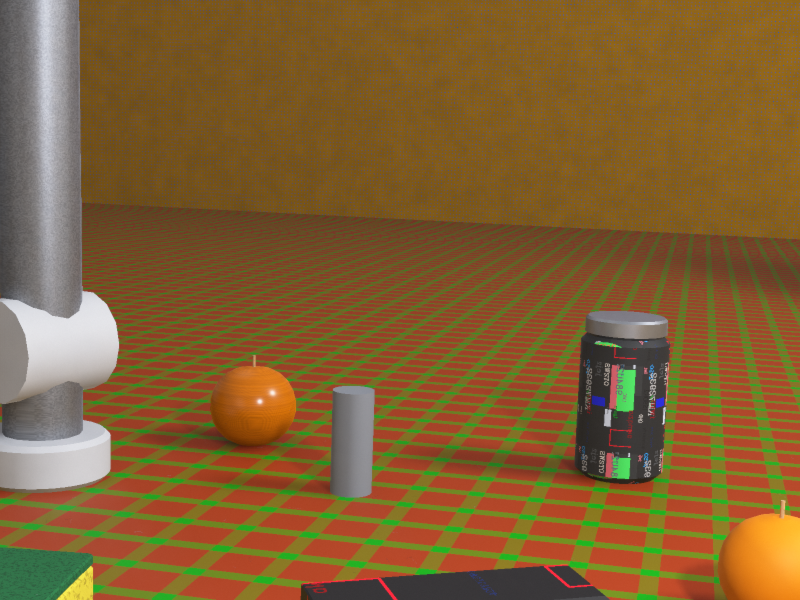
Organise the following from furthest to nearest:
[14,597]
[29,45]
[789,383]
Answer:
1. [789,383]
2. [29,45]
3. [14,597]

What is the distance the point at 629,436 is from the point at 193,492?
0.343 metres

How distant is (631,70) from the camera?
376.4 cm

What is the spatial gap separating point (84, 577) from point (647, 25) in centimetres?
332.1

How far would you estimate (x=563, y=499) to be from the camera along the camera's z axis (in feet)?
3.153

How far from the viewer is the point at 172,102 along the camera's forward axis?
4.115 m

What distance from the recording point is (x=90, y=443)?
37.34 inches

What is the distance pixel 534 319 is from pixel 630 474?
90.4 centimetres

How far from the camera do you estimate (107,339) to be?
3.165ft

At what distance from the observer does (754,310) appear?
2091 millimetres

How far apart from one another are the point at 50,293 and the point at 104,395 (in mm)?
355

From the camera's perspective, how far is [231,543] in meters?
0.833

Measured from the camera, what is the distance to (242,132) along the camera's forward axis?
13.358 feet

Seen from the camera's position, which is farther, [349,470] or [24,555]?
[349,470]

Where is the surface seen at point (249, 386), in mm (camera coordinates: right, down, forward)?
(-127, 73, 1060)

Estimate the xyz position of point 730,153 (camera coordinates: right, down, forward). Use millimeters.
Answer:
(978, -434, 3726)

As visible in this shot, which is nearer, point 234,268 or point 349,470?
point 349,470
